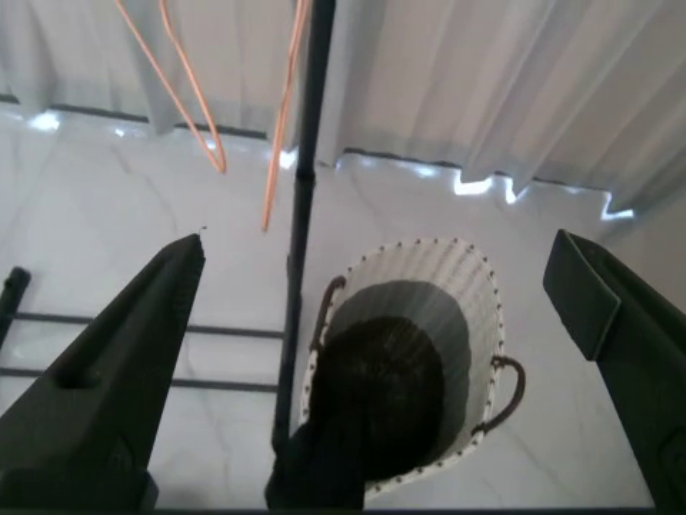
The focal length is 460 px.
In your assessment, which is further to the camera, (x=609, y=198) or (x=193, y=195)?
(x=609, y=198)

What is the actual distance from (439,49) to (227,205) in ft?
2.471

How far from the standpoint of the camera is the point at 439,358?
1.112m

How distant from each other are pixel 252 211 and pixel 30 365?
2.308 feet

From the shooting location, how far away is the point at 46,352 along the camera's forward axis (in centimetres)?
112.7

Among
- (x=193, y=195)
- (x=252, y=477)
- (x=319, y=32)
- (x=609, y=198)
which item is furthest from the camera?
(x=609, y=198)

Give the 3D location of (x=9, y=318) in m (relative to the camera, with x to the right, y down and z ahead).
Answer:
(-0.834, 0.152, 1.145)

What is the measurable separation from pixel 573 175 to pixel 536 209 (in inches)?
7.69

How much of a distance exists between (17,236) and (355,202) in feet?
3.213

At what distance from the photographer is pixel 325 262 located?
1378mm

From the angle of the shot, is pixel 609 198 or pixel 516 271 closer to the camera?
pixel 516 271

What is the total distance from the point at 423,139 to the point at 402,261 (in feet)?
2.396

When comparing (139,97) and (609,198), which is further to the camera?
(609,198)

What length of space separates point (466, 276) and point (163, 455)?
0.789 meters

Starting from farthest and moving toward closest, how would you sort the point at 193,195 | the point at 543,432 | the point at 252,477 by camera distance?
the point at 193,195, the point at 543,432, the point at 252,477

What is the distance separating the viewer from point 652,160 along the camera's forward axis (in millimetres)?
1516

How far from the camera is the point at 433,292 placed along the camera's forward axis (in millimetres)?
1041

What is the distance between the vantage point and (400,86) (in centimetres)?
135.7

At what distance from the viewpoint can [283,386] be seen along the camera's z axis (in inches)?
45.15

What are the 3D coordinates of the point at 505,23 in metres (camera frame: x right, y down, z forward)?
(0.414, -0.596, 1.179)

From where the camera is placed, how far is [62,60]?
1394mm

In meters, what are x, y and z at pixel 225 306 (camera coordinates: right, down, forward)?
(-0.320, 0.134, 1.259)

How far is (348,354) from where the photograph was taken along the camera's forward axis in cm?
118.5
